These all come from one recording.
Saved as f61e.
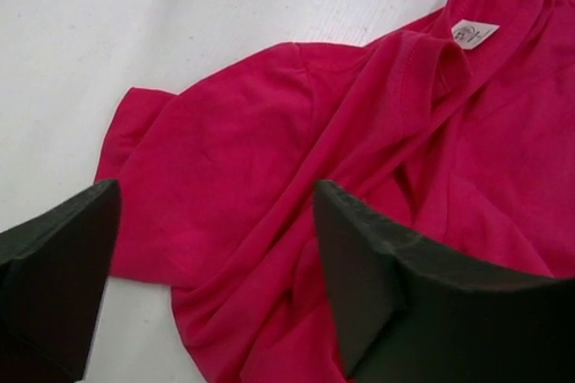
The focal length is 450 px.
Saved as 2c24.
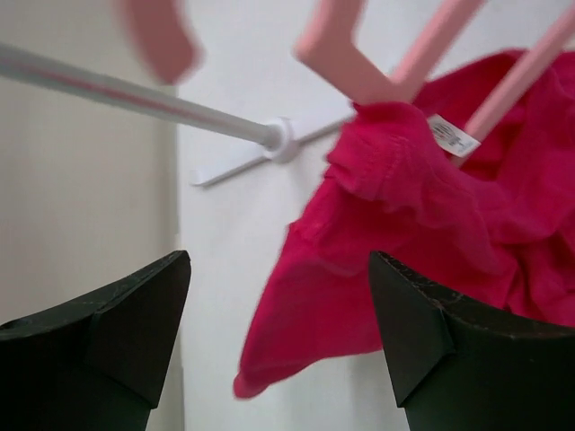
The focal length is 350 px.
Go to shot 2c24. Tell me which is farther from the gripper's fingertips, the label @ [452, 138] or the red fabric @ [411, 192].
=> the label
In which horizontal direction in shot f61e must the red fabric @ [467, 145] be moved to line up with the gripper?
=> left
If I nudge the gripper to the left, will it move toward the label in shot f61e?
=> no
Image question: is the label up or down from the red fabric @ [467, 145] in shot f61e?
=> up
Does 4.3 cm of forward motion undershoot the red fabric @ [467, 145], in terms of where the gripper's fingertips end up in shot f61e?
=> yes
